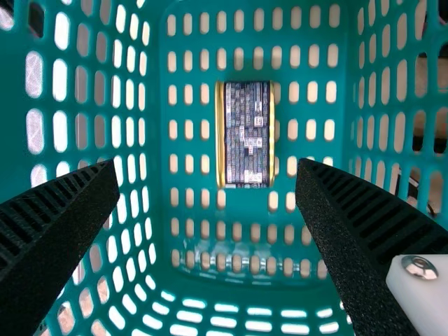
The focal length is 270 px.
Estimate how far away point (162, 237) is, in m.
0.316
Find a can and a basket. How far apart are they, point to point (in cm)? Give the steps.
Can: pixel (245, 115), depth ~ 23.6 cm
Basket: pixel (109, 78), depth ~ 22.9 cm
Difference in the image plane ~ 11.9 cm
Depth difference = 23.6 - 22.9 = 0.7 cm
Distance = sqrt(difference in the image plane**2 + depth difference**2) = sqrt(11.9**2 + 0.7**2) = 11.9 cm
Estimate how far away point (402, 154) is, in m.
0.184
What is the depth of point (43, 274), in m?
0.081
